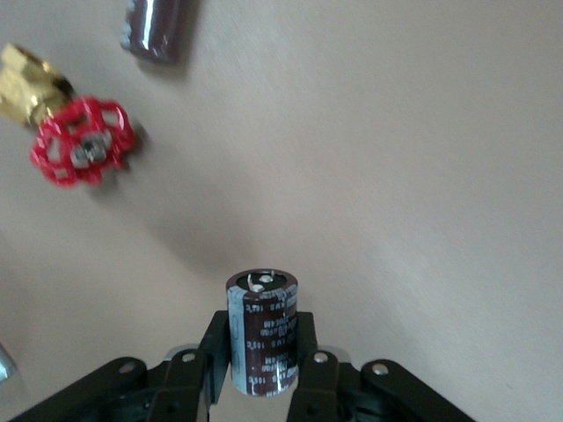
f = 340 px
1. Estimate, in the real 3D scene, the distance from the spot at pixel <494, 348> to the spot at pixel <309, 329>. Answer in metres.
0.168 metres
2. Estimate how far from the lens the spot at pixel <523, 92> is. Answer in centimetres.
20.2 centimetres
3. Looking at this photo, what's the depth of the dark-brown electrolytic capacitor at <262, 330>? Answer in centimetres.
13.3 centimetres
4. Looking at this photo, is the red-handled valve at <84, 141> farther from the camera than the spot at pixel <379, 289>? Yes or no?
no
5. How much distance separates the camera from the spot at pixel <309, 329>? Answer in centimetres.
14.3 centimetres
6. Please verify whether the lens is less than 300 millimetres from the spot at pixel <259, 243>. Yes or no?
yes
